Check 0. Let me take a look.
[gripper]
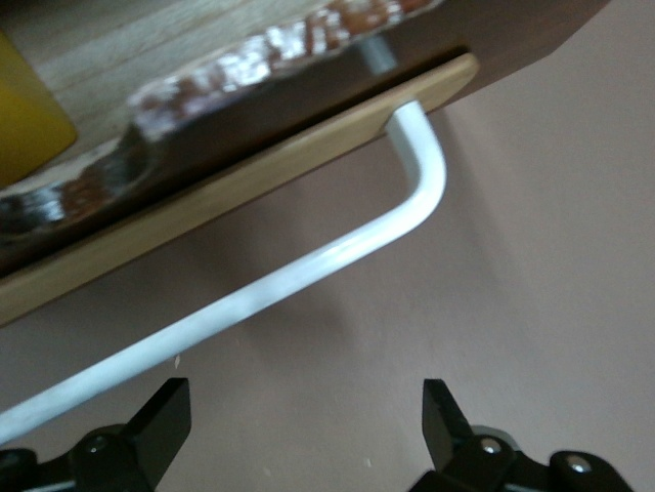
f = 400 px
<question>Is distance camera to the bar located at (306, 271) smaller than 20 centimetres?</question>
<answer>yes</answer>
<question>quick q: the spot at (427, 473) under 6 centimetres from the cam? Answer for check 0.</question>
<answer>no</answer>
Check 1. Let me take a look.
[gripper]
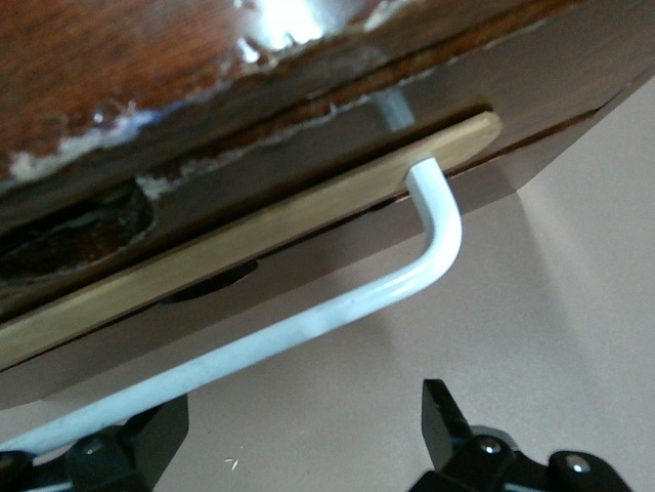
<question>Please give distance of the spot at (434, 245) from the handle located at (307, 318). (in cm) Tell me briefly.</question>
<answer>I get 3.8 centimetres.</answer>
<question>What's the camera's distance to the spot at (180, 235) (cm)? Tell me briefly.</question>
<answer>It's about 9.5 centimetres away.</answer>
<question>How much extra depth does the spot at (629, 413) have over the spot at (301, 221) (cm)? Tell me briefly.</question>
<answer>Around 11.7 centimetres deeper.</answer>
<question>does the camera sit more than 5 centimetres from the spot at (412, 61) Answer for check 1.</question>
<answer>yes</answer>
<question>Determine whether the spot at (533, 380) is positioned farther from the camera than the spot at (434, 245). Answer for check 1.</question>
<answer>yes</answer>
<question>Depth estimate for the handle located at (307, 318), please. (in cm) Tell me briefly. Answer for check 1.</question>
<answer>That's 10.4 centimetres.</answer>
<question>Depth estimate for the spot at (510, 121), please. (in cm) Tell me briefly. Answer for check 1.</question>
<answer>Approximately 11.4 centimetres.</answer>
